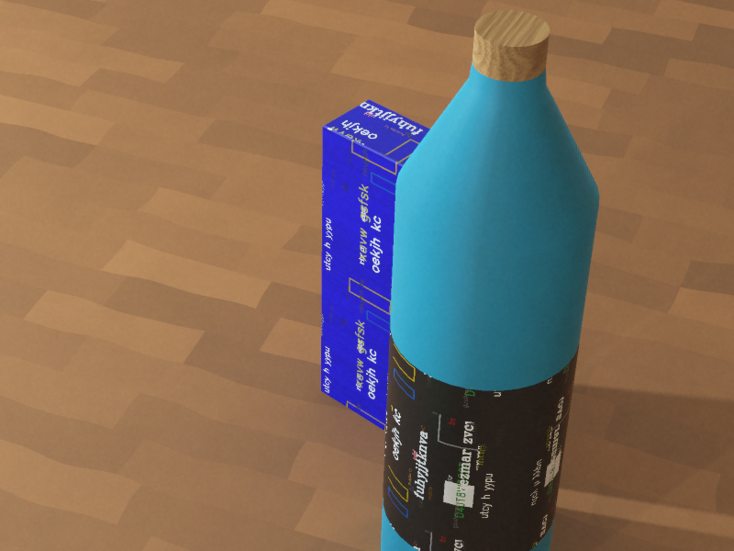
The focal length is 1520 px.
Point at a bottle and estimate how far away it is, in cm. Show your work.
Pixel: (486, 307)
Opposite edges: (391, 278), (587, 286)
Size in pixels = √((587 − 391)² + (286 − 278)²) = 196 px
True size ≈ 8.6 cm
Depth = focal length × true size ÷ size in pixels = 1520 × 8.6 ÷ 196 = 66.7 cm
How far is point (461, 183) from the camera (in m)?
0.622
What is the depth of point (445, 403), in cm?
68.1
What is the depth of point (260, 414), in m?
0.880
